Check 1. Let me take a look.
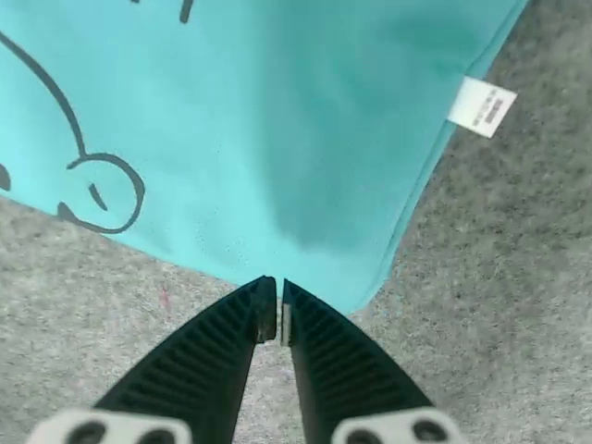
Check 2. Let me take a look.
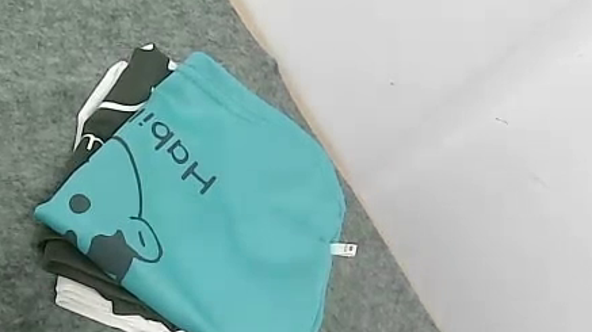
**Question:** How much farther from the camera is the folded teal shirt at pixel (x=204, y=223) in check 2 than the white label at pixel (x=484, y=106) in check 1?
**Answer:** 17.3 cm

